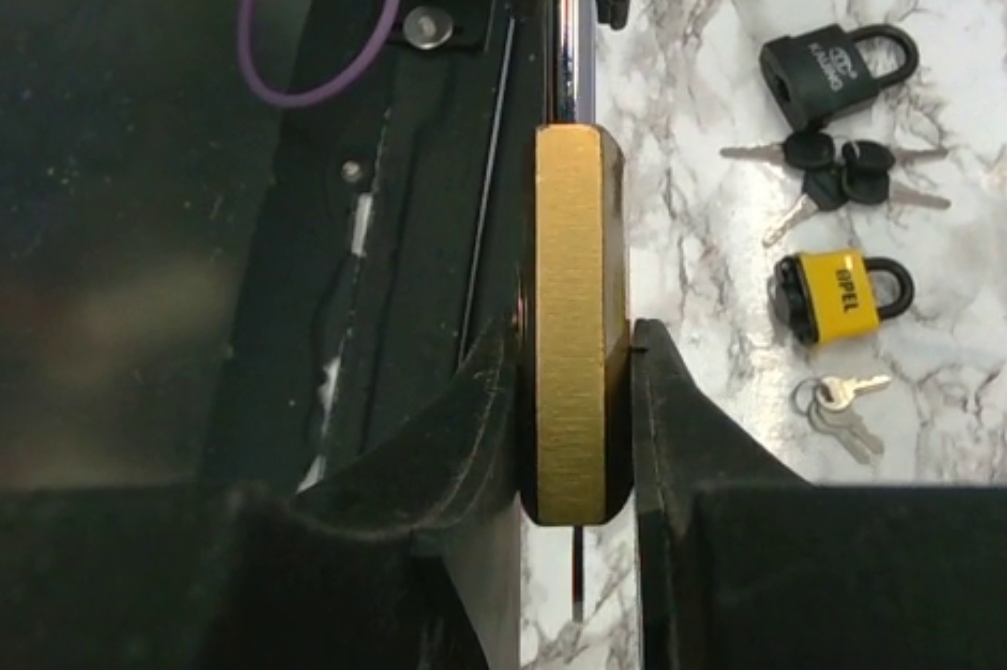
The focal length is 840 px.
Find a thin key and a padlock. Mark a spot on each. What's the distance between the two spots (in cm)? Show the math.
Thin key: pixel (821, 187), depth: about 47.0 cm
Padlock: pixel (817, 73), depth: about 47.0 cm
Gap in the image plane: about 6.4 cm
Depth gap = 47.0 - 47.0 = 0.0 cm
Straight-line distance = sqrt(gap in the image plane^2 + depth gap^2) = sqrt(6.4^2 + 0.0^2) = 6.4 cm
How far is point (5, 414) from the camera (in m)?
0.439
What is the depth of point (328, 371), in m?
0.443
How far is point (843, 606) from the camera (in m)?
0.032
